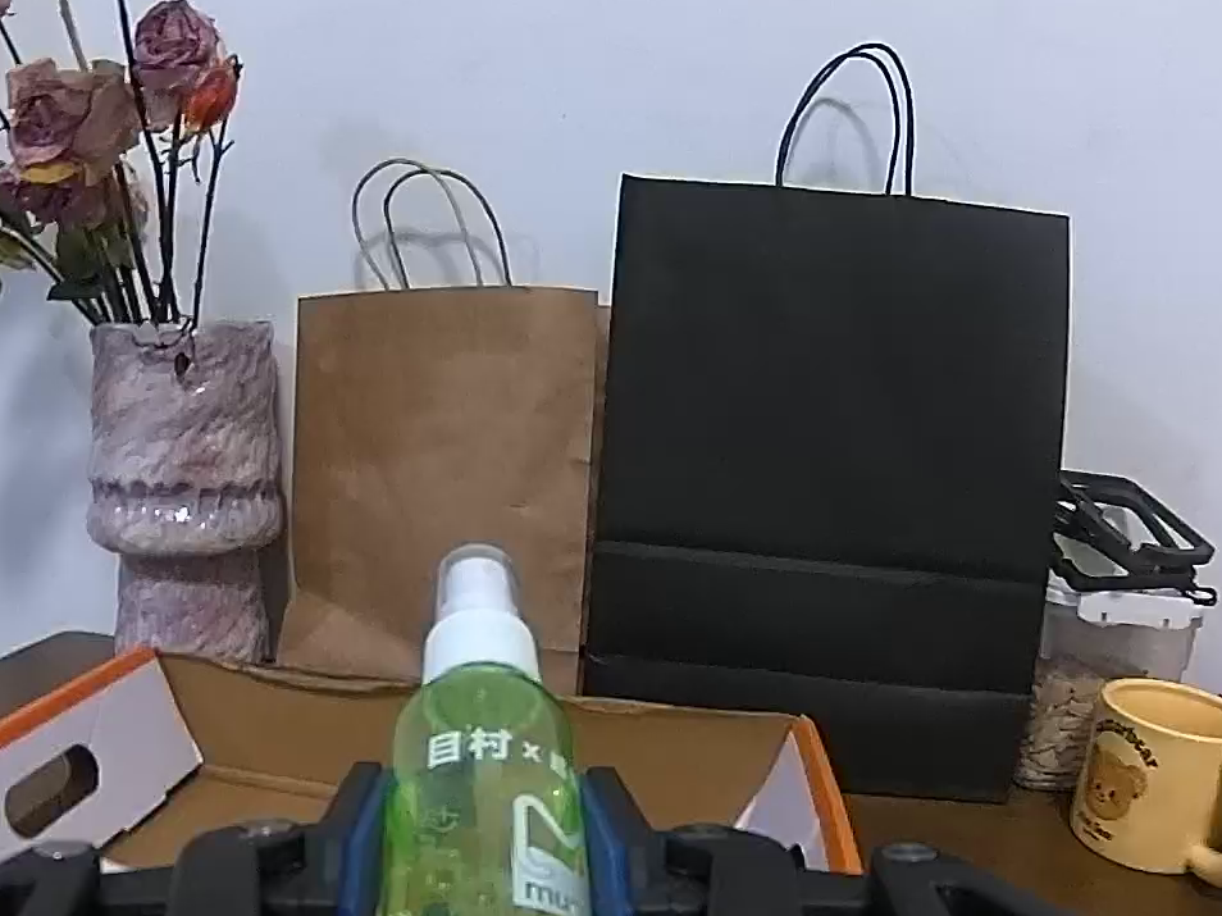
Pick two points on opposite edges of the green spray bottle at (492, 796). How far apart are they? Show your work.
Physical size ≈ 2.6 cm
Endpoints: (390, 796), (579, 796)
Apparent size = 579 - 390 = 189 px
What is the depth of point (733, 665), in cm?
50.3
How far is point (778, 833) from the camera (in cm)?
36.9
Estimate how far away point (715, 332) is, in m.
0.481
